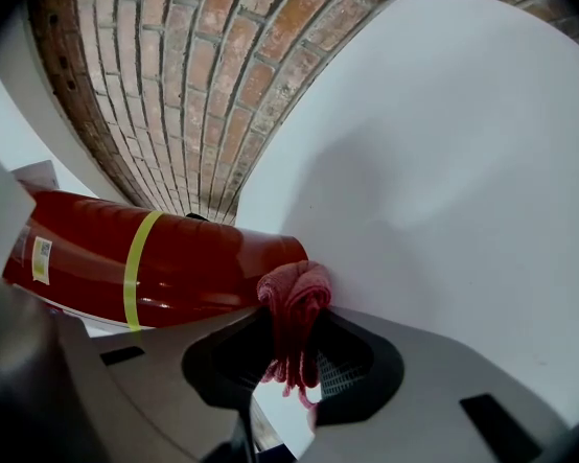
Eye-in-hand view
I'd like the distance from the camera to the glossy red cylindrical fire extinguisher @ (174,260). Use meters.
~0.098m.
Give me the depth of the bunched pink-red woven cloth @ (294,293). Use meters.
~0.094m.
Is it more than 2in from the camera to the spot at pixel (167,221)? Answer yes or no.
Yes.
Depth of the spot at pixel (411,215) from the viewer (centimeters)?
~8.0cm.
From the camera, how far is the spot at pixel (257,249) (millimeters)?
~141mm.
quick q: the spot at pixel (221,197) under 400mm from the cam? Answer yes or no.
No.
